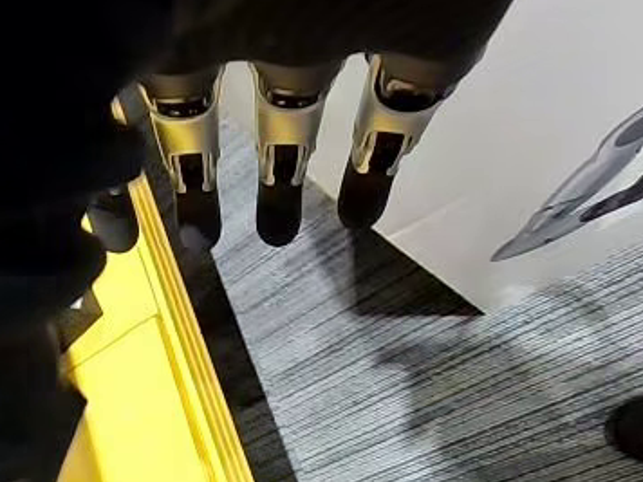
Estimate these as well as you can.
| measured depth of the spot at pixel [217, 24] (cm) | 6.7 |
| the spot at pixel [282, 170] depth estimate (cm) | 14.3 |
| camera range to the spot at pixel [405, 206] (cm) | 27.5 |
